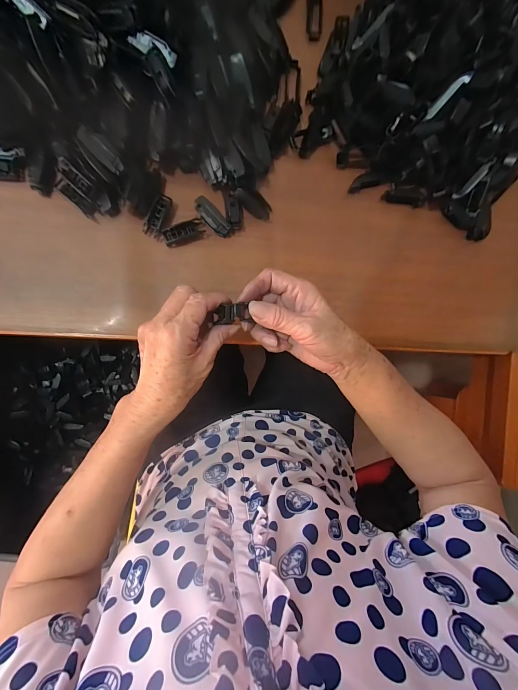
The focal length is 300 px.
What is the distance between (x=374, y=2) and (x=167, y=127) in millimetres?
278

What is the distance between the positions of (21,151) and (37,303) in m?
0.155

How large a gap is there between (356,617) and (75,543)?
25.0 centimetres

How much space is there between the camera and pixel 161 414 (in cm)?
26.8

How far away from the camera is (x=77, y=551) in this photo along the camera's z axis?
0.266m

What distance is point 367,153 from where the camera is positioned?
1.359 feet

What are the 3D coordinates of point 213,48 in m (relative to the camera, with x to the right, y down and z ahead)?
(-0.048, -0.300, 0.343)

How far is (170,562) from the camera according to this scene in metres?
0.236

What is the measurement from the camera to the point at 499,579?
0.220 m

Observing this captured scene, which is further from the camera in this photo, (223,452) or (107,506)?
(223,452)

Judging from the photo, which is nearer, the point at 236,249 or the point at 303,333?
the point at 303,333

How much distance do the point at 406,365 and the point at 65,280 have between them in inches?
42.77

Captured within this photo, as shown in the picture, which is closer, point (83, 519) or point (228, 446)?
point (83, 519)

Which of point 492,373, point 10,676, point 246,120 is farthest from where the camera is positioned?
point 492,373

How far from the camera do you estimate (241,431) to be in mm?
412

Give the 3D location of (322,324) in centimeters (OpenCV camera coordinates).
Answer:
(5.6, -1.6, 28.0)

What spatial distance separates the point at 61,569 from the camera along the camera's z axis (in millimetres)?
257

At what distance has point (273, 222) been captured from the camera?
39.3 cm

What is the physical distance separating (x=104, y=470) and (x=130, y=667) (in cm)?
14.4

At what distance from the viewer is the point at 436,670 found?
17.5 cm

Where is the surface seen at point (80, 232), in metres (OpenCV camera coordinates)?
(-0.207, -0.126, 0.357)

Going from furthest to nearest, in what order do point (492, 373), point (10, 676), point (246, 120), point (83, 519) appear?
point (492, 373)
point (246, 120)
point (83, 519)
point (10, 676)

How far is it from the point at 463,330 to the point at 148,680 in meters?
0.525
